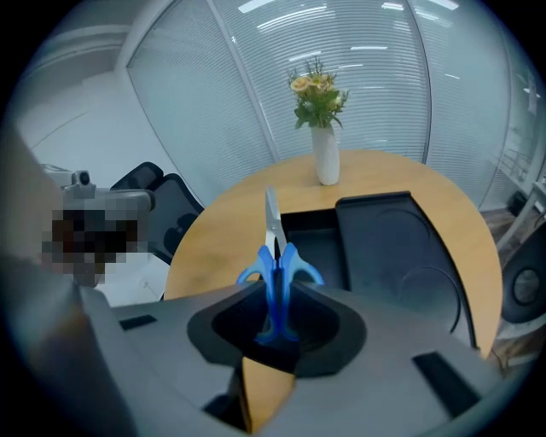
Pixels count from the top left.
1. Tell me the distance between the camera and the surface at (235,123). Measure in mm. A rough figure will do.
Roughly 762 mm.
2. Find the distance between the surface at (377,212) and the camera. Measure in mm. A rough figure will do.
Close to 169 mm.
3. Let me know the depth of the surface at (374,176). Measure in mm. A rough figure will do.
That's 352 mm.
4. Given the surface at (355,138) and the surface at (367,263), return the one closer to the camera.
The surface at (367,263) is closer to the camera.
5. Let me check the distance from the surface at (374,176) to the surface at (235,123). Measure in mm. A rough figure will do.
Looks like 898 mm.
